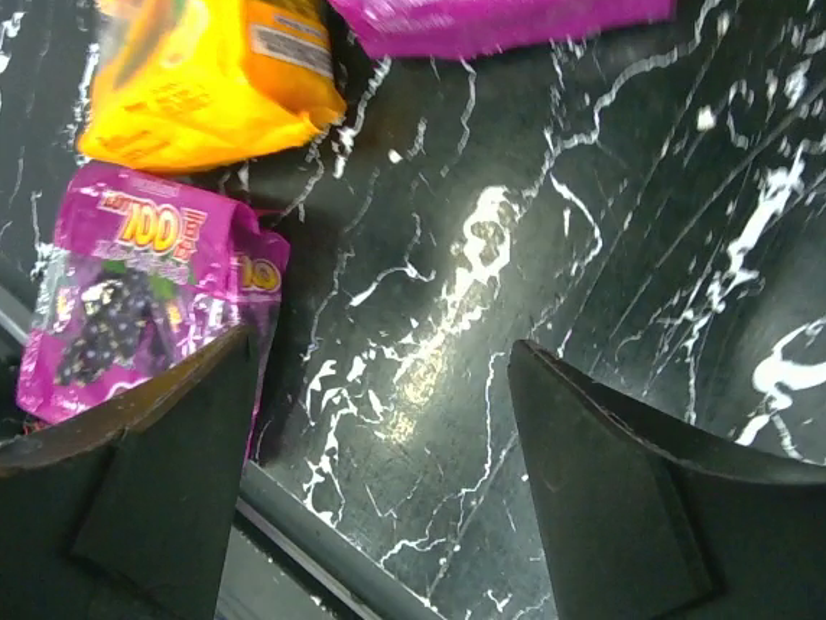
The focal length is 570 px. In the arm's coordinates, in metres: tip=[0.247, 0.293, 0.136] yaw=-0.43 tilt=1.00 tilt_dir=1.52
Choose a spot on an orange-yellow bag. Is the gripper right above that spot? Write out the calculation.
Orange-yellow bag: pixel (215, 77)
Going straight down, the gripper lands at: (518, 328)
Error right in the picture ≈ -0.101 m
Error up in the picture ≈ 0.108 m
Picture right, in the arm's axes = (cos(yaw), sin(yaw)) = (cos(-0.43), sin(-0.43)) = (0.909, -0.417)
Picture up, in the arm's axes = (-sin(yaw), cos(yaw)) = (0.417, 0.909)
Move = error right · picture right + error up · picture up = -0.101 · (0.909, -0.417) + 0.108 · (0.417, 0.909) = (-0.047, 0.140) m
New position = tip + move = (0.247, 0.293) + (-0.047, 0.140) = (0.200, 0.433) m
Length of the move = √((-0.047)² + 0.140²) = 0.148 m
Lined up (within 0.02 m)? 0.148 ≥ 0.02, so no
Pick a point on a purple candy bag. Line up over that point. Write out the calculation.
Purple candy bag: pixel (162, 265)
Going straight down, the gripper lands at: (518, 328)
Error right in the picture ≈ -0.176 m
Error up in the picture ≈ 0.034 m
Picture right, in the arm's axes = (cos(yaw), sin(yaw)) = (cos(-0.43), sin(-0.43)) = (0.909, -0.417)
Picture up, in the arm's axes = (-sin(yaw), cos(yaw)) = (0.417, 0.909)
Move = error right · picture right + error up · picture up = -0.176 · (0.909, -0.417) + 0.034 · (0.417, 0.909) = (-0.146, 0.104) m
New position = tip + move = (0.247, 0.293) + (-0.146, 0.104) = (0.101, 0.397) m
Length of the move = √((-0.146)² + 0.104²) = 0.179 m
Lined up before the move (within 0.02 m)? 0.179 ≥ 0.02, so no
